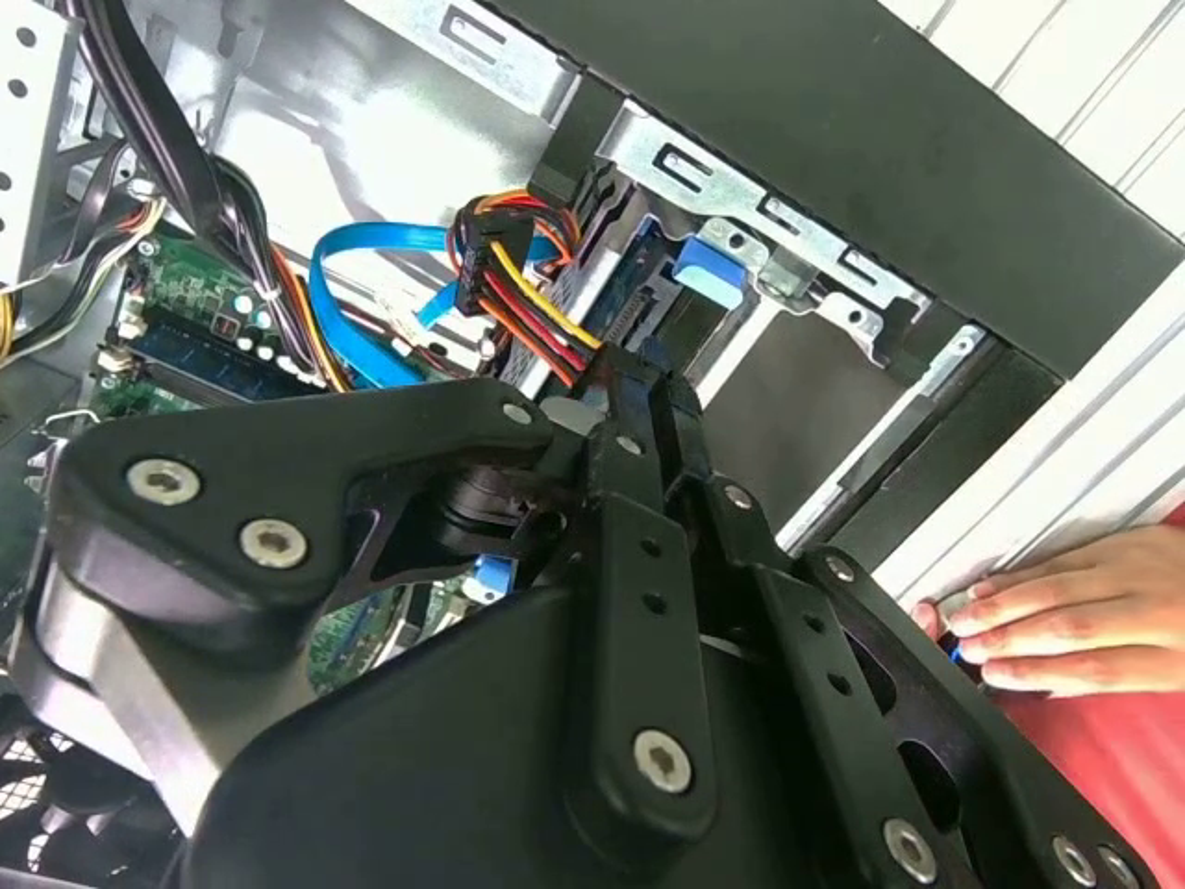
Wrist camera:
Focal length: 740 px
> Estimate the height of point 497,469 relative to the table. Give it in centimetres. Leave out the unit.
23.5
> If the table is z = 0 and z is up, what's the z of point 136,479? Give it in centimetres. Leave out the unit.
26.8
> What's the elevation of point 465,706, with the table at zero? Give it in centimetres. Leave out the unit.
28.1
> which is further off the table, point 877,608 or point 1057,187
point 877,608
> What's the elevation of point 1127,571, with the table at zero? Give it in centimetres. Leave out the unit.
3.6
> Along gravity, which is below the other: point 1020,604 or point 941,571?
point 941,571
